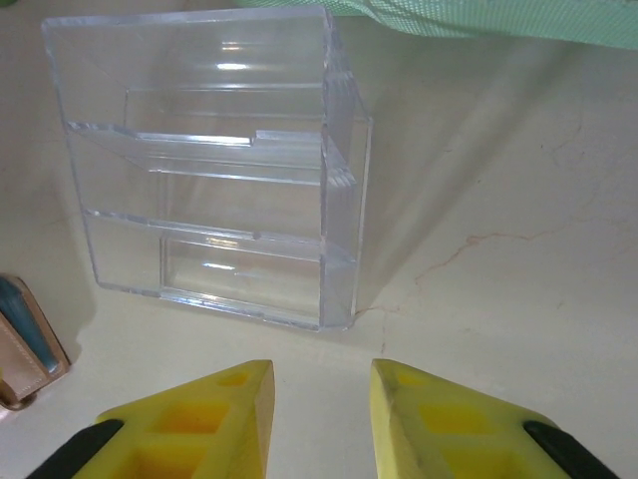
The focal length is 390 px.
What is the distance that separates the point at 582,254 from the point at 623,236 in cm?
1.5

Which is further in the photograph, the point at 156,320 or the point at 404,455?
the point at 156,320

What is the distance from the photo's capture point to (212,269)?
200 mm

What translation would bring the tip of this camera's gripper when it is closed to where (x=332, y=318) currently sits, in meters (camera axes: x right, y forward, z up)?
(0.005, 0.072, 0.000)

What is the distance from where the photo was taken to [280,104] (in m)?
0.174

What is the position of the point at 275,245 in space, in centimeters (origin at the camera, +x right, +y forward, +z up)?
(-2.0, 18.7, -0.3)

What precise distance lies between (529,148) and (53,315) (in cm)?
27.6

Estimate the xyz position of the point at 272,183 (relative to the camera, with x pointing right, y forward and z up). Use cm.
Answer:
(-2.1, 18.2, 2.6)

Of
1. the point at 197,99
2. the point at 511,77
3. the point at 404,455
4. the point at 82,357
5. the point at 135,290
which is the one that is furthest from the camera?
the point at 82,357

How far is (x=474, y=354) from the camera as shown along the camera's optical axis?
0.548 ft

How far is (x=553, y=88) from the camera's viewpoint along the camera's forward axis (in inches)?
5.62

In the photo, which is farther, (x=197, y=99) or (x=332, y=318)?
(x=197, y=99)

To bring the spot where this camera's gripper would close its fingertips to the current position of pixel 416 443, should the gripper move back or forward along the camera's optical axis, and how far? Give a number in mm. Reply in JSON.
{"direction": "back", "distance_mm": 36}

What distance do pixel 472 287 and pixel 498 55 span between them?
91 millimetres

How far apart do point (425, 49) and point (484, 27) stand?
0.045 meters

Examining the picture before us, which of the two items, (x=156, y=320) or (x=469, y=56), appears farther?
(x=156, y=320)

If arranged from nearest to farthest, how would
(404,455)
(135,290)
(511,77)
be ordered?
1. (404,455)
2. (511,77)
3. (135,290)

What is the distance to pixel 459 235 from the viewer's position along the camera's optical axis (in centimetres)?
16.1

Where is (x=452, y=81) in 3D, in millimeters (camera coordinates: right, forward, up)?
(53, 153, 62)

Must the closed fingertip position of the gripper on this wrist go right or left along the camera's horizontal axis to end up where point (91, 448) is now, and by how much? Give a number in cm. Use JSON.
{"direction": "left", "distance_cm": 3.4}

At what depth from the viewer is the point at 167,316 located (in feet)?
0.705

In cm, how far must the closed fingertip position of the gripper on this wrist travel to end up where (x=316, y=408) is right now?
11.4

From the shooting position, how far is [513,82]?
0.146m

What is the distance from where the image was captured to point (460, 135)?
0.155 metres

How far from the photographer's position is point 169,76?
189mm

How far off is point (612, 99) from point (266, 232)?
0.146 meters
